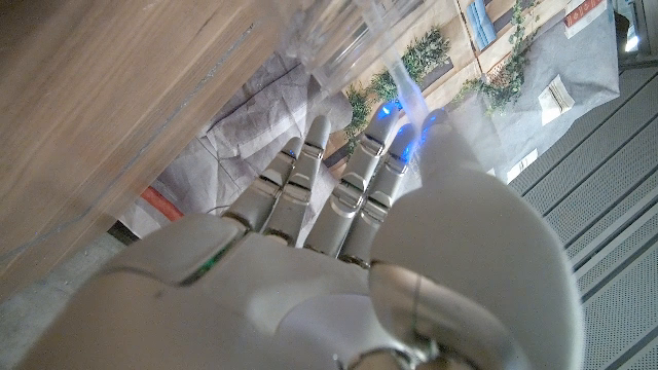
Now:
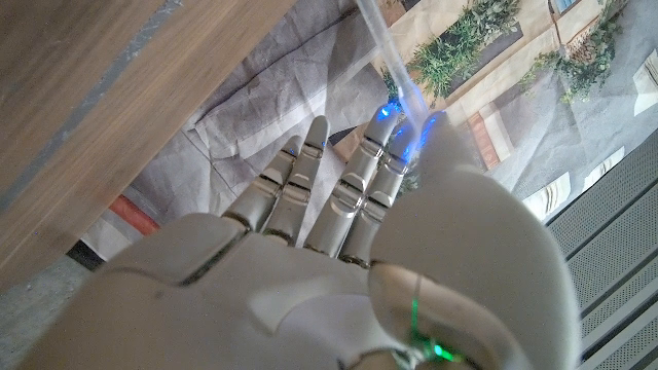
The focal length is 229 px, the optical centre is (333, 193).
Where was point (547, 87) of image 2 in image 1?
[474, 104]
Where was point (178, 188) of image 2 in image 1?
[193, 180]
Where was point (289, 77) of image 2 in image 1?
[277, 97]
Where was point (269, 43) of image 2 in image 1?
[262, 72]
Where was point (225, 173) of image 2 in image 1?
[229, 169]
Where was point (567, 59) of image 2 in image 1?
[487, 83]
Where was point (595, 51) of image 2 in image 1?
[509, 78]
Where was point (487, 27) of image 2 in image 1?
[427, 60]
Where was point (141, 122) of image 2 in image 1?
[176, 136]
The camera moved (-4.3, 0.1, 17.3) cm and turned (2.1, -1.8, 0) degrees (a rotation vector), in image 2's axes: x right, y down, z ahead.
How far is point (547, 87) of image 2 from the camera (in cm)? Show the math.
In image 1: (474, 104)
Lens distortion: small, but non-square pixels can throw off triangulation
Depth ≈ 54.3 cm
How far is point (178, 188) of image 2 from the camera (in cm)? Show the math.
In image 1: (193, 180)
Lens distortion: small
With the camera's turn undone = (193, 180) rotated by (-2.1, 1.8, 0) degrees = (203, 189)
Parallax in x = 203 − 178 = 25 px
Pixels from centre = 203 − 333 = -130 px
Depth = (focal length × move right − pixels from centre × move ahead) ÷ parallax = (229 × (-4.3) − (-130) × 17.3) ÷ 25 = (-984.7 − (-2249)) ÷ 25 = 1264.3 ÷ 25 = 50.6 cm
